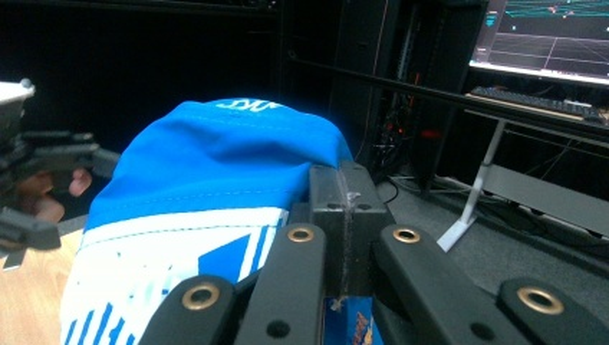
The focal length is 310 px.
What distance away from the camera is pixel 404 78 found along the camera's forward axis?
200.8 cm

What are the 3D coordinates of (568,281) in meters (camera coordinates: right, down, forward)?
(1.223, 0.504, 1.435)

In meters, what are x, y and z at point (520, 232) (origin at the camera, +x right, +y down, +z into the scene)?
(1.220, 0.338, 1.744)

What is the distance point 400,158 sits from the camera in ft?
7.089

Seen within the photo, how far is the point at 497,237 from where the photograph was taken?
1682mm

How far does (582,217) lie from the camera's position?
139.2 cm

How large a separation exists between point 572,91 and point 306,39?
118.1cm

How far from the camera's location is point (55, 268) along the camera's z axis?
0.498 m

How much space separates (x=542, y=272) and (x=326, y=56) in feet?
4.922

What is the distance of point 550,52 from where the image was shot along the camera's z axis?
4.160ft

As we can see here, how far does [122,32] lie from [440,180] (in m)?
1.955

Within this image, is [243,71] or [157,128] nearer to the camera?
[157,128]

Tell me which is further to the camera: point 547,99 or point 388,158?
point 388,158

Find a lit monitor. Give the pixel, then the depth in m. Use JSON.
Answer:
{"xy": [546, 29], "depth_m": 1.256}

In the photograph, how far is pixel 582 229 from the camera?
1.815 metres

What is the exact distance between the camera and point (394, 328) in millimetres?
68

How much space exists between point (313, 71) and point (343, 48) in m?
0.286

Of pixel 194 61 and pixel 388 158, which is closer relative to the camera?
pixel 194 61
